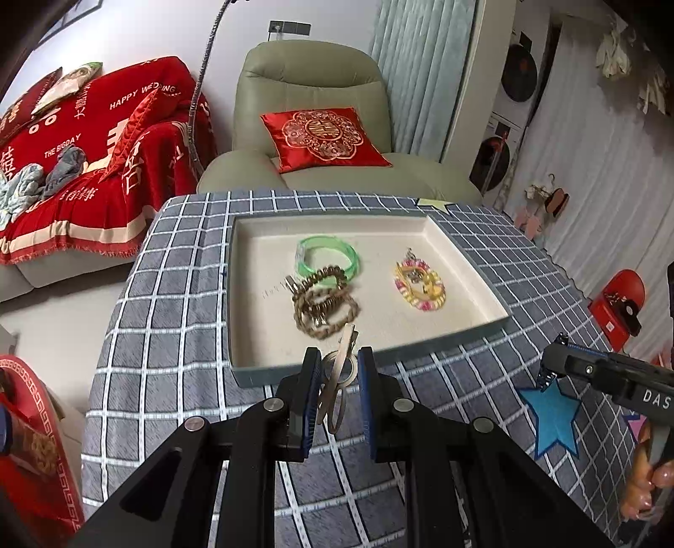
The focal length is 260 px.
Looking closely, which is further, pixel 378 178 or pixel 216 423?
pixel 378 178

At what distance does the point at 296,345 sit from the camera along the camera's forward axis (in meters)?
0.224

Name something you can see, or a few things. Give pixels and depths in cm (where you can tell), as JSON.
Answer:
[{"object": "brown braided bracelet", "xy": [324, 308]}, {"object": "green bangle", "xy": [329, 255]}, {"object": "red cushion", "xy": [324, 139], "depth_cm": 82.8}, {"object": "yellow-pink beaded bracelet", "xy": [419, 287]}, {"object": "red-covered sofa", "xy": [84, 169]}, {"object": "metal hair clip", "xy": [339, 375]}]

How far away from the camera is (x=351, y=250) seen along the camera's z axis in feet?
1.025

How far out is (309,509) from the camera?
0.427 feet

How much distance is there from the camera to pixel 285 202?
41.5cm

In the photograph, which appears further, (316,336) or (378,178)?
(378,178)

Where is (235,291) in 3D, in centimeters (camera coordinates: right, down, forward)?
(-10.4, 0.3, 24.3)

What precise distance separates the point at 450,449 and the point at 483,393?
19.0 centimetres

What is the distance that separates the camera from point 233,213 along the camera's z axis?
0.374 metres

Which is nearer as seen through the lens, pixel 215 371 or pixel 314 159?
pixel 215 371

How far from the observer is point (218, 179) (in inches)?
23.12

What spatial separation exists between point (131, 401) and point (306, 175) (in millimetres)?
746

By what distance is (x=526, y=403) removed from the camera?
0.675 feet

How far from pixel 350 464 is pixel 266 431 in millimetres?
128

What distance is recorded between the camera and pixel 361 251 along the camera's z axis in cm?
33.6

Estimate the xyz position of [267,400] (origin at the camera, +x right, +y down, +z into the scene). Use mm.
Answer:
(-25, 39, 81)

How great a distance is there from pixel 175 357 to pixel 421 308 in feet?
0.836
